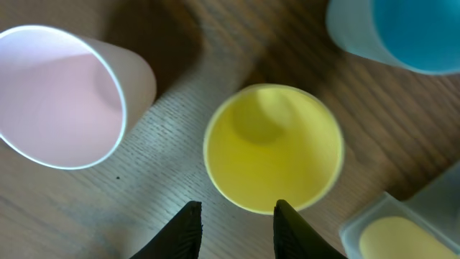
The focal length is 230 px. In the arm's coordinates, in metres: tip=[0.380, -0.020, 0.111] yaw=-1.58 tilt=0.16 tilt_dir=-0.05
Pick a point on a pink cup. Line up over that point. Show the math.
Pink cup: pixel (79, 85)
Spot straight below the gripper: (229, 142)
Error right in the picture ≈ -0.117 m
Error up in the picture ≈ 0.040 m
Picture right, in the arm's axes = (cos(yaw), sin(yaw)) = (cos(-1.58), sin(-1.58)) = (-0.009, -1.000)
Picture up, in the arm's axes = (-sin(yaw), cos(yaw)) = (1.000, -0.009)
Move = error right * picture right + error up * picture up = -0.117 * (-0.009, -1.000) + 0.040 * (1.000, -0.009) = (0.041, 0.117) m
Target = tip + move = (0.380, -0.020) + (0.041, 0.117) = (0.421, 0.097) m
Distance to move = sqrt(0.041^2 + 0.117^2) = 0.124 m
Lined up already (within 0.02 m)? 0.124 >= 0.02, so no
